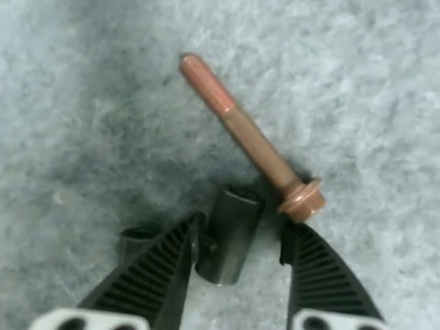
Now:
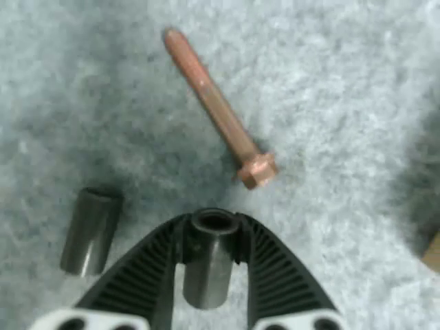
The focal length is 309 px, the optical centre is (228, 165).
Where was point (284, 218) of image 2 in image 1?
[344, 232]
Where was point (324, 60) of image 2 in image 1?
[359, 41]
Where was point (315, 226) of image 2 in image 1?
[382, 236]
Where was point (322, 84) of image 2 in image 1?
[361, 70]
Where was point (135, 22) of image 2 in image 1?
[143, 46]
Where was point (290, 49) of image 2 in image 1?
[316, 36]
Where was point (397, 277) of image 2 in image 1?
out of view
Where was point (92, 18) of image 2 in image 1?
[99, 52]
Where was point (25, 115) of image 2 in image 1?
[55, 165]
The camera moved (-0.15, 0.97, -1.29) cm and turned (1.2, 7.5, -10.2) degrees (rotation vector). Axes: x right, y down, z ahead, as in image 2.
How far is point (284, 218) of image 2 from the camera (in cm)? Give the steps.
Match in image 1: (344, 232)
Lens distortion: small
Without the rotation = (344, 232) rotated by (-1.2, -7.5, 10.2) degrees = (287, 252)
Parallax in y = 252 - 218 = 34 px
Pixels from centre = 252 - 165 = 87 px
Depth = (focal length × move down - pixels from centre × move ahead) / parallax = (309 × 0.97 - 87 × (-1.29)) / 34 = (299.73 - (-112.23)) / 34 = 411.96 / 34 = 12.1 cm
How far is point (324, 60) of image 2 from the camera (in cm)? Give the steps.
Match in image 1: (359, 41)
Lens distortion: small
Without the rotation = (359, 41) rotated by (-1.2, -7.5, 10.2) degrees = (331, 74)
Parallax in y = 74 - 60 = 14 px
Pixels from centre = 74 - 165 = -91 px
Depth = (focal length × move down - pixels from centre × move ahead) / parallax = (309 × 0.97 - (-91) × (-1.29)) / 14 = (299.73 - 117.39) / 14 = 182.34 / 14 = 13.0 cm
